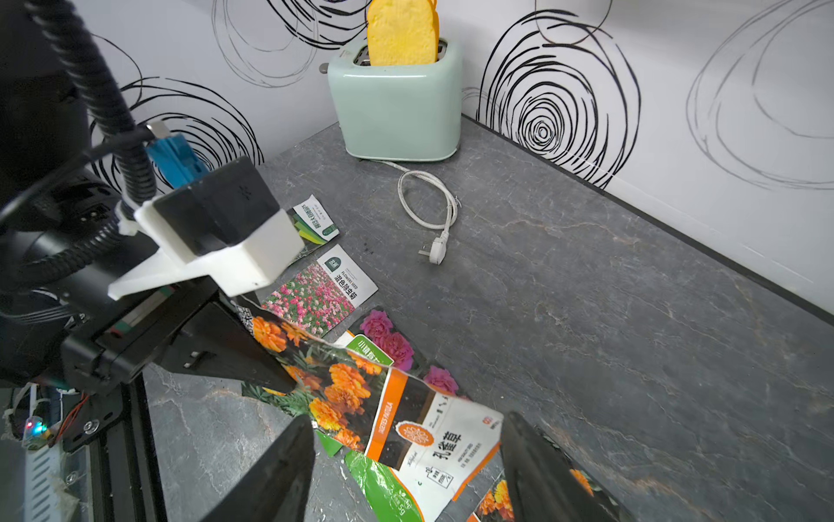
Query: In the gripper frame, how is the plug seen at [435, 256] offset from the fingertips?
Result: 1.4 inches right; 3.9 inches down; 12.6 inches forward
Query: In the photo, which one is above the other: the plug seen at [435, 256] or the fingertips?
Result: The plug seen at [435, 256]
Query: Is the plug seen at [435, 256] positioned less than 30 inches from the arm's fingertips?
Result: Yep
